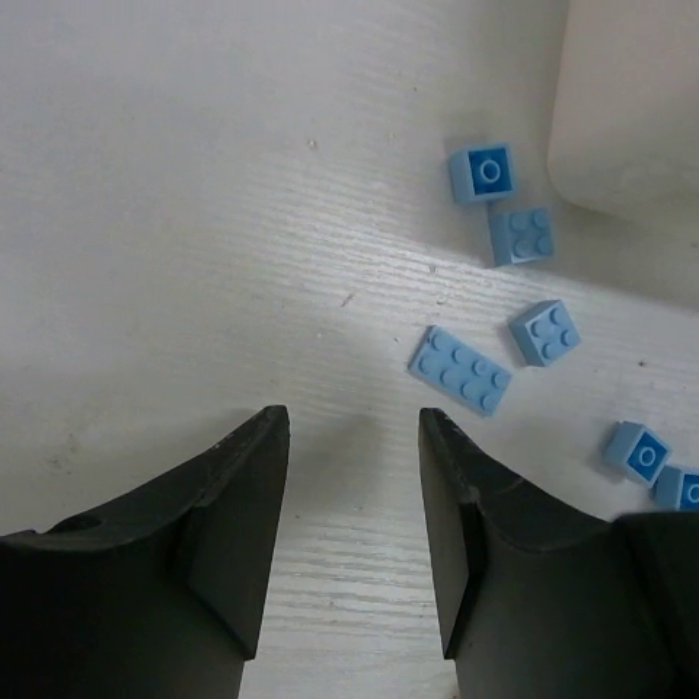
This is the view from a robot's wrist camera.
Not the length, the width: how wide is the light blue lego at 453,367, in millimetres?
Around 16 mm across.
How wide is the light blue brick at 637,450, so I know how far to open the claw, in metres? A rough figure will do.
Close to 0.02 m.
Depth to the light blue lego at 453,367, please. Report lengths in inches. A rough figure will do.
That's 7 in.
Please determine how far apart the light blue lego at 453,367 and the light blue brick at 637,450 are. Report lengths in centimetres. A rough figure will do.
That's roughly 7 cm.
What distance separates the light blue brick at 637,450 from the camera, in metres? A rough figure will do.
0.19 m from the camera.
